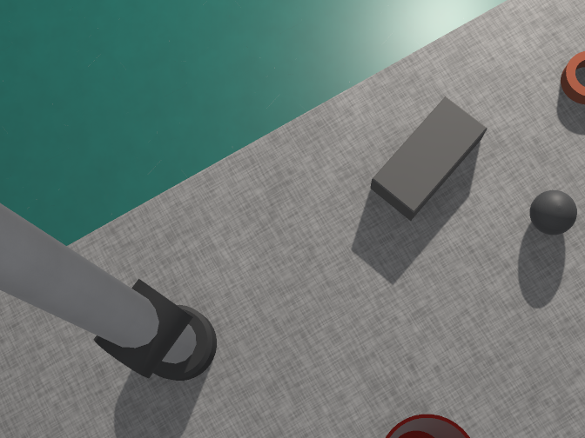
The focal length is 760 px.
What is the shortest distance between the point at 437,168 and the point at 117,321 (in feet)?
1.161

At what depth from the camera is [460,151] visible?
728 mm

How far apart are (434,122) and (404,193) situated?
0.253ft

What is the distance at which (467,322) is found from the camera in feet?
2.367

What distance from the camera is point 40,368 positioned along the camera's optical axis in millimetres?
732

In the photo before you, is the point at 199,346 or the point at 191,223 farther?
the point at 191,223

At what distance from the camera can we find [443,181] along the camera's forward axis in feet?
2.427

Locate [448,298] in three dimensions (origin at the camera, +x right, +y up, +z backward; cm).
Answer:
(14.9, -7.6, -72.8)

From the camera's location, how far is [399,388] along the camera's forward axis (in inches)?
27.96

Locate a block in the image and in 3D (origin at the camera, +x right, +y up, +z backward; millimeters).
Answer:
(427, 158), at (129, 58, -728)

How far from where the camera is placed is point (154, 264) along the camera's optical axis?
75.1 cm

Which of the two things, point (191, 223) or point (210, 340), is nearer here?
point (210, 340)

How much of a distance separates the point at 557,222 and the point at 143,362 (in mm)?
394

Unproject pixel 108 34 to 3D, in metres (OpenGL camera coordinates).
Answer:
(-0.398, 0.400, -1.655)

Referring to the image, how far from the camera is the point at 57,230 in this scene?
5.095ft

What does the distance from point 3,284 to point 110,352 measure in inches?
6.50

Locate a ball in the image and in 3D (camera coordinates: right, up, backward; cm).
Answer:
[553,212], at (24.0, 0.6, -70.1)

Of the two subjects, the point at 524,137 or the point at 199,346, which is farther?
the point at 524,137

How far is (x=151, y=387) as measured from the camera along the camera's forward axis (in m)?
0.722
